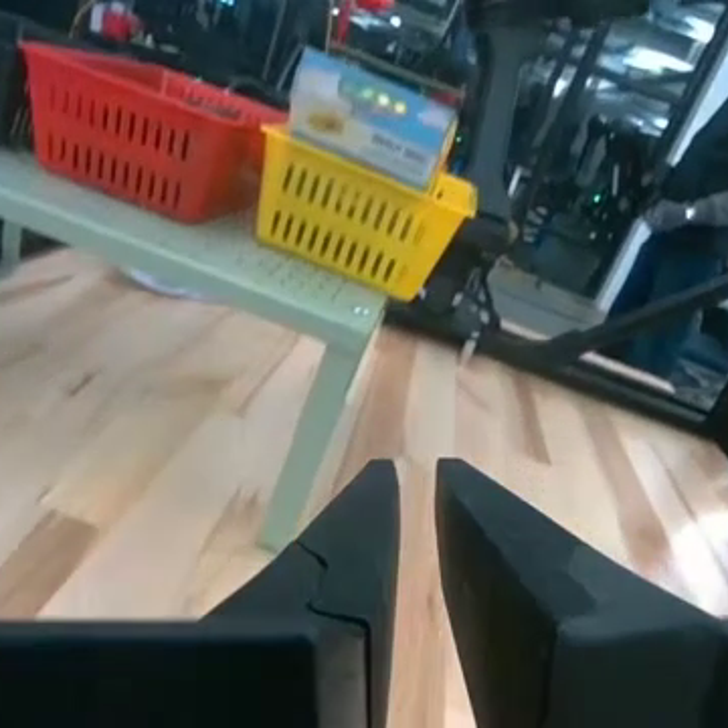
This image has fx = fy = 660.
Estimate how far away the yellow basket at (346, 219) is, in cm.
33.7
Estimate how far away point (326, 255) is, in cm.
34.3
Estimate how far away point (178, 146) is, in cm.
31.3
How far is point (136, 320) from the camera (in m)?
0.54
